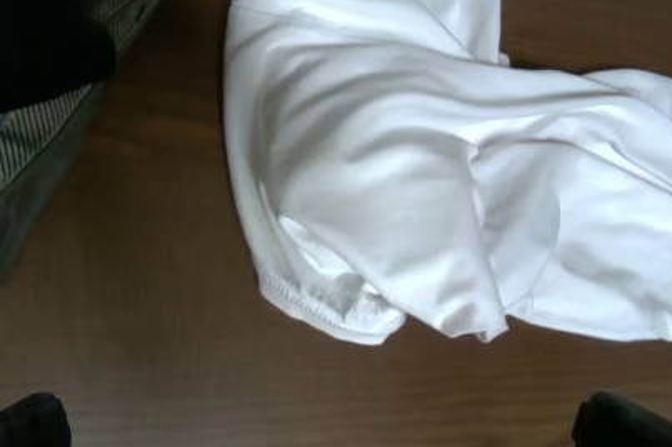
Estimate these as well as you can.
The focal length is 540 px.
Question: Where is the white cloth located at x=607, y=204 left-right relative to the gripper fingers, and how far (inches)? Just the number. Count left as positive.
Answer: -7.6

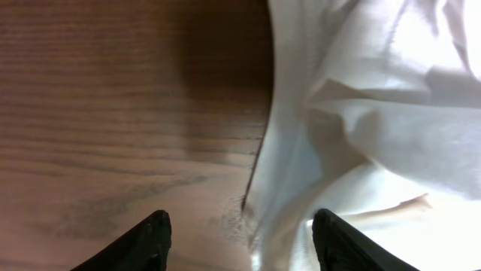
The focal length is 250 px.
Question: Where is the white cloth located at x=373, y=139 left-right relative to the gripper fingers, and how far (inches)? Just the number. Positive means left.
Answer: -2.8

